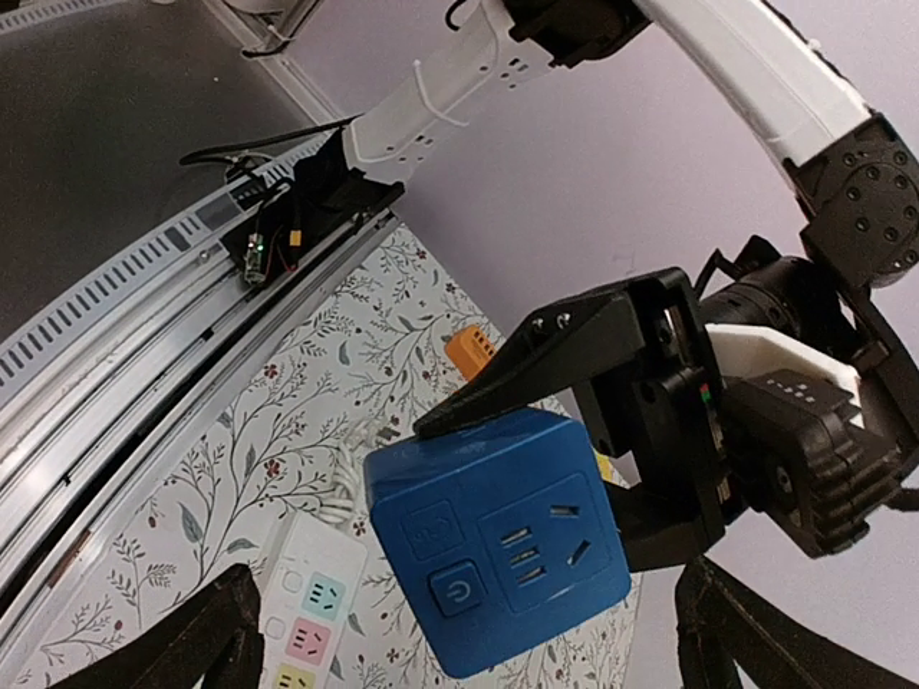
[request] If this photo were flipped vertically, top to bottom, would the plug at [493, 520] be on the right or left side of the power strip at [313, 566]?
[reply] right
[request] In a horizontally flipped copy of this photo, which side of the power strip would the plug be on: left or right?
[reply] left
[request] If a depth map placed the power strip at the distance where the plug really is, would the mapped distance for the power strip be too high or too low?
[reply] too low
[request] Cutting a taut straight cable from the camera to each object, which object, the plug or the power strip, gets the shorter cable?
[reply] the plug
